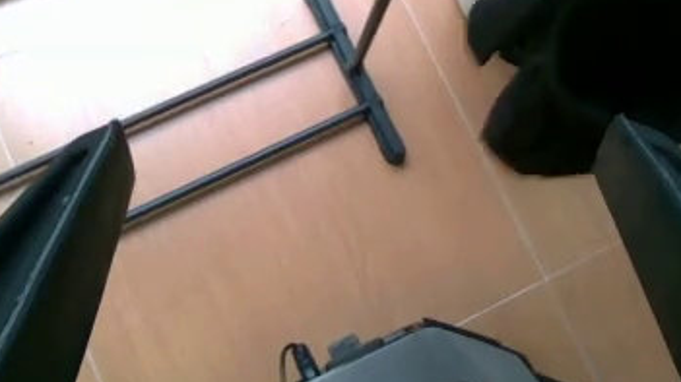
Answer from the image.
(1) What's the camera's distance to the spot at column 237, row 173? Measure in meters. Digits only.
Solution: 1.21
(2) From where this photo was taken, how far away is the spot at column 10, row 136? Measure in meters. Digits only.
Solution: 1.17
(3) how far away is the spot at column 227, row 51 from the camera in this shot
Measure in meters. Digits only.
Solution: 1.24
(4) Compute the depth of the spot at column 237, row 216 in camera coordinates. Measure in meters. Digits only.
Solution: 1.20
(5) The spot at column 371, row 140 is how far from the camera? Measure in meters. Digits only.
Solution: 1.26
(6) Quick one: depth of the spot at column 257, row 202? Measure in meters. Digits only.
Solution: 1.21
